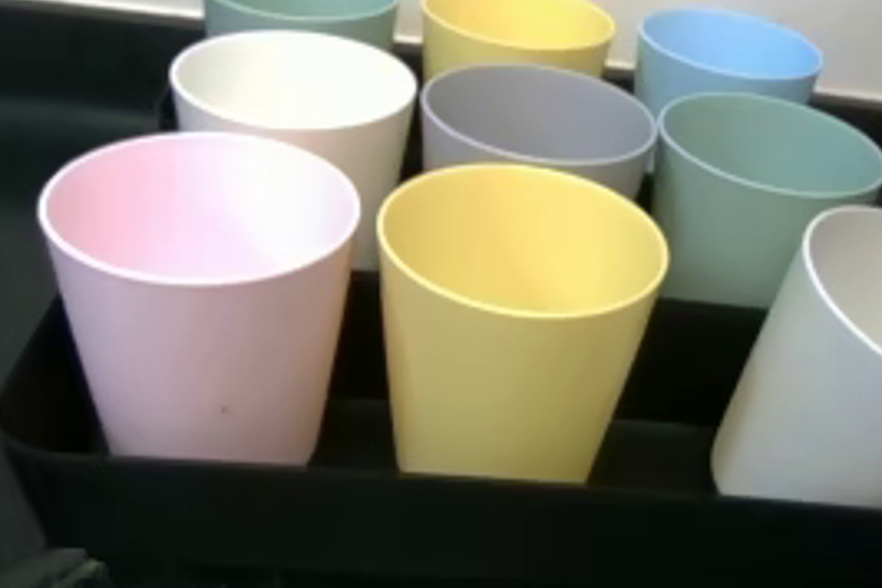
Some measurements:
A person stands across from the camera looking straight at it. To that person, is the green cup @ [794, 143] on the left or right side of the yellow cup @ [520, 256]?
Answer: Left.
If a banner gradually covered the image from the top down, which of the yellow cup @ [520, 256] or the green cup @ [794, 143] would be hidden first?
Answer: The green cup.
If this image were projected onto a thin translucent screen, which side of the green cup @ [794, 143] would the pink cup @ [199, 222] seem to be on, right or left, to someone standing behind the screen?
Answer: Right.
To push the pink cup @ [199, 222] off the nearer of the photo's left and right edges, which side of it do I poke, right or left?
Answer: Right.
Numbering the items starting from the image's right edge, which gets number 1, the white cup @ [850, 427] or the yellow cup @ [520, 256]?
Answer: The white cup.
